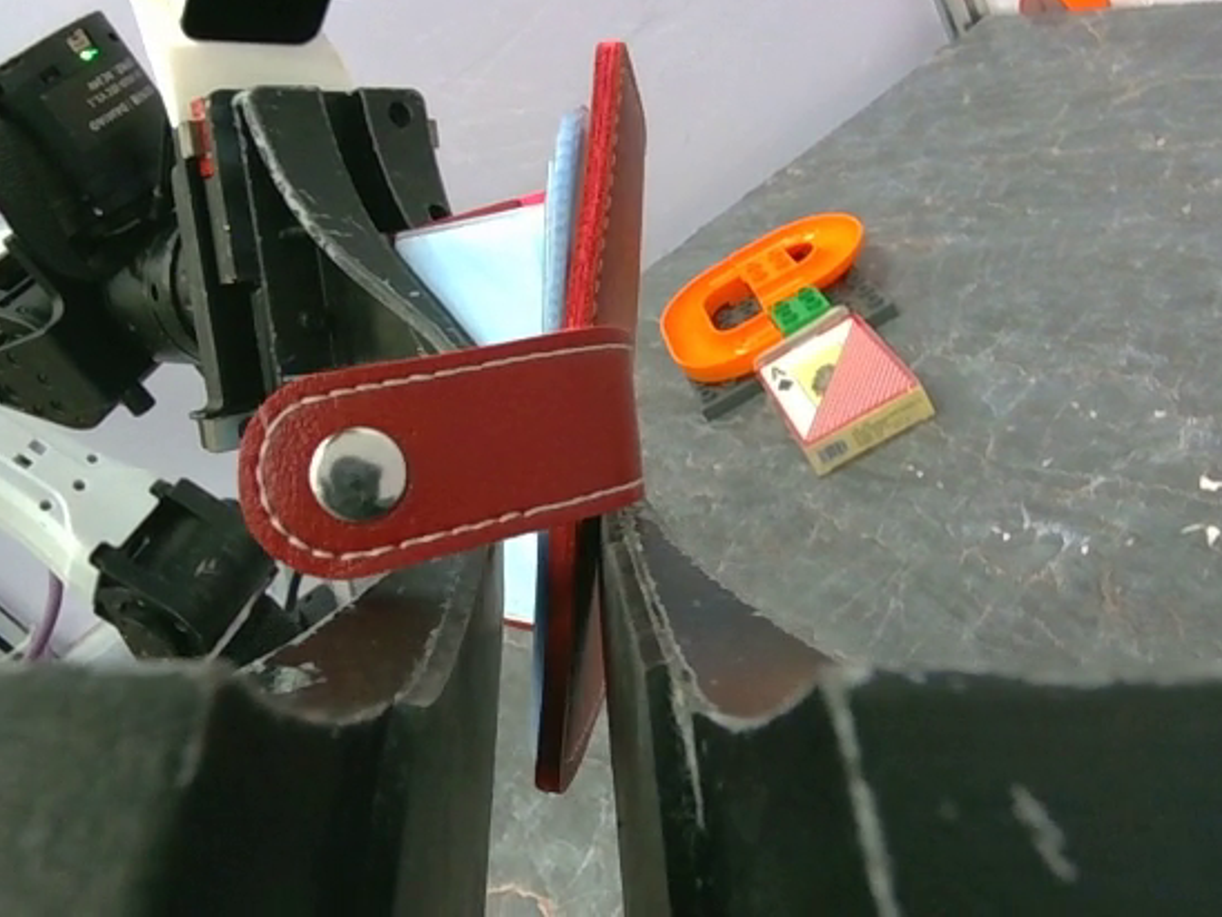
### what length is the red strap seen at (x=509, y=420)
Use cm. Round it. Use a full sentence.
At its longest, the red strap seen at (x=509, y=420) measures roughly 4 cm.

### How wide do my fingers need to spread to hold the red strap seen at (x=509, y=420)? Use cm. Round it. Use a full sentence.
The true width of the red strap seen at (x=509, y=420) is 2 cm.

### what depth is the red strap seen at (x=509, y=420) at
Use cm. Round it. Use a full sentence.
The estimated depth of the red strap seen at (x=509, y=420) from the camera is 11 cm.

